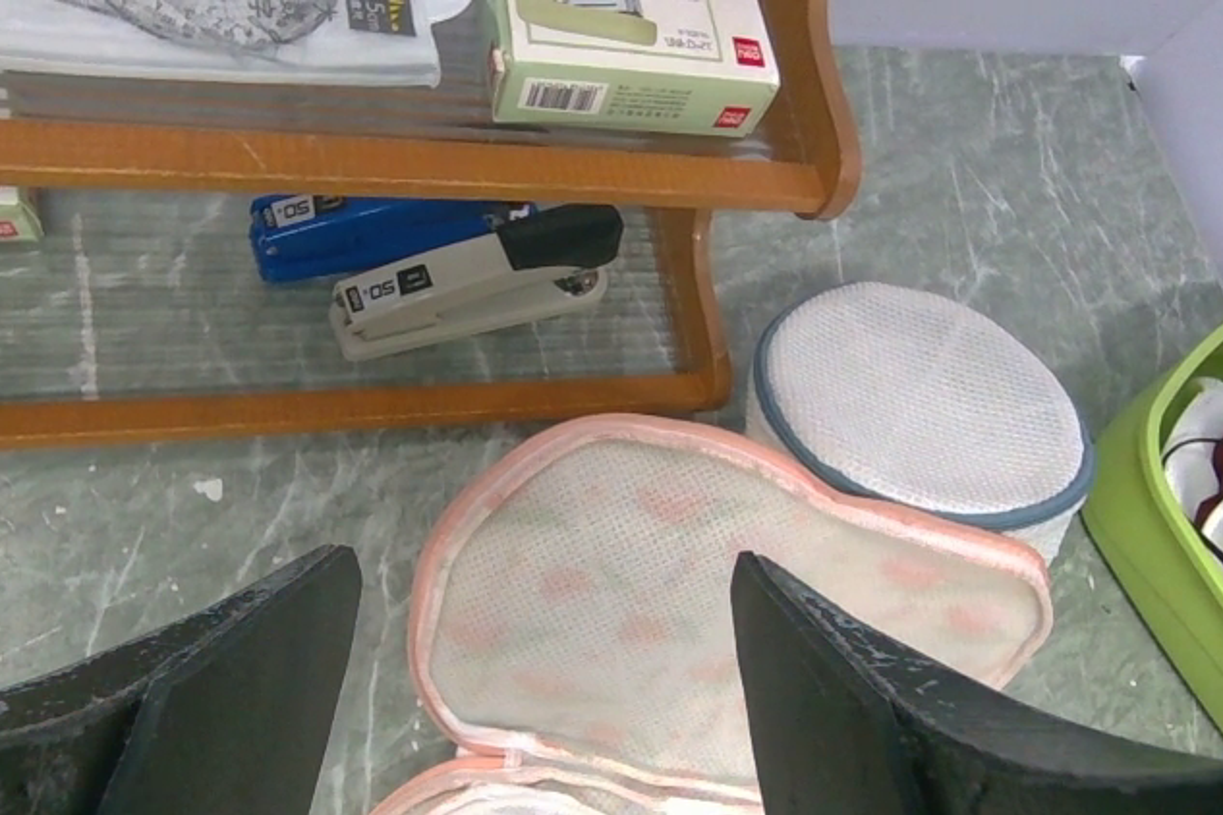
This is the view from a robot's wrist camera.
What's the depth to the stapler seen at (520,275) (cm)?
41.2
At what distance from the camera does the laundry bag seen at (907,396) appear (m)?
0.406
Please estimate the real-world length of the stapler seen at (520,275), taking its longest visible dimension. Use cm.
14.9
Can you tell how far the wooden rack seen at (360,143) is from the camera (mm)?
293
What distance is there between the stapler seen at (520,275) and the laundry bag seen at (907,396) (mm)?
198
